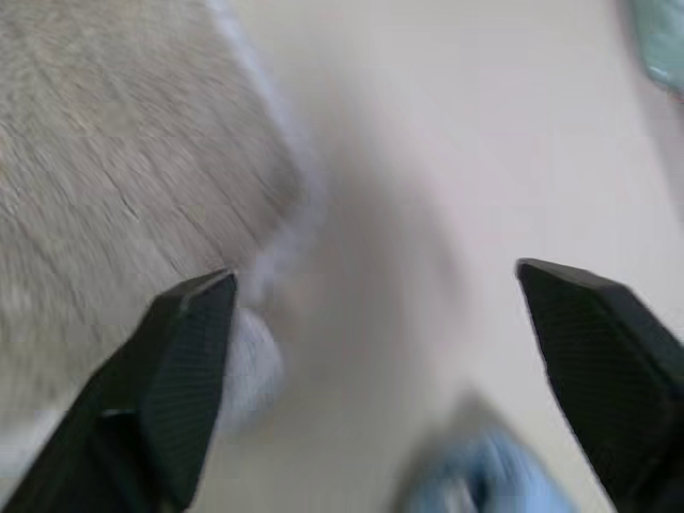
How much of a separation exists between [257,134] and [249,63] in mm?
25

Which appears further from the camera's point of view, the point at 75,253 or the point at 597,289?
the point at 75,253

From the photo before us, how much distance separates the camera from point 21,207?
0.319ft

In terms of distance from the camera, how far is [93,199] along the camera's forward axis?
10.6cm

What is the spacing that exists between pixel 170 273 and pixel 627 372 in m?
0.102

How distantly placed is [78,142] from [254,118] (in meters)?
0.052

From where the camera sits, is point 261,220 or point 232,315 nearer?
point 232,315

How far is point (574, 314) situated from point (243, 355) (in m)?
0.082

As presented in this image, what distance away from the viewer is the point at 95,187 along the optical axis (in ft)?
0.349

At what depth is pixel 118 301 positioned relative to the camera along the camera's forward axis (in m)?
0.105

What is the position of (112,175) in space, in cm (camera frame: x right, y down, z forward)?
(-5.8, -2.1, 10.9)

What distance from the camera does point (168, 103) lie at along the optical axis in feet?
0.394

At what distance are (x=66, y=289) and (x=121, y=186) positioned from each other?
29 millimetres

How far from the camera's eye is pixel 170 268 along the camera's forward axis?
113mm

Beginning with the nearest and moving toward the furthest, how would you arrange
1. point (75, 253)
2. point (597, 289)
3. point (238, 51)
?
1. point (597, 289)
2. point (75, 253)
3. point (238, 51)

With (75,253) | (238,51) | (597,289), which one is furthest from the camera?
(238,51)

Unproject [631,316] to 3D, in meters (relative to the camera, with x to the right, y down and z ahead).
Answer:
(0.047, 0.010, 0.066)

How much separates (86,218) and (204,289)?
4.7 centimetres

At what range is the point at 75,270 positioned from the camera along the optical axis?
0.331 ft

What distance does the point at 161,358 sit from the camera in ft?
0.203

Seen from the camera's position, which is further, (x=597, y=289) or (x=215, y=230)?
(x=215, y=230)

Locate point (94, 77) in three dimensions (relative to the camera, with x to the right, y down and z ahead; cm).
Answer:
(-6.4, -4.7, 11.0)

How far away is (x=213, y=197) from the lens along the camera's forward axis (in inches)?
4.84
